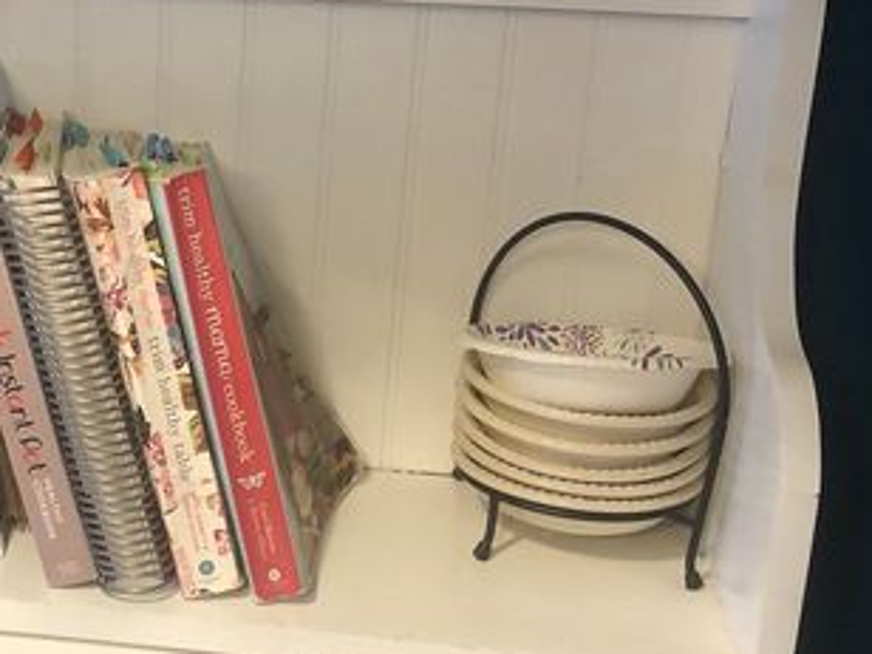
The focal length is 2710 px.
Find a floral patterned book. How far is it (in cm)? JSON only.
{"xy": [154, 346], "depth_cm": 139.6}
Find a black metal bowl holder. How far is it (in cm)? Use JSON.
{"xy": [717, 411], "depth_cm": 144.9}
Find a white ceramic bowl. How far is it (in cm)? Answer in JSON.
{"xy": [573, 437], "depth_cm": 144.9}
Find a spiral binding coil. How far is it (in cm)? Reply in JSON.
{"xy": [86, 392], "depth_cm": 140.5}
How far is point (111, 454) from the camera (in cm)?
141.1
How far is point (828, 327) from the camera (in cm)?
159.1
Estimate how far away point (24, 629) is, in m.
1.41
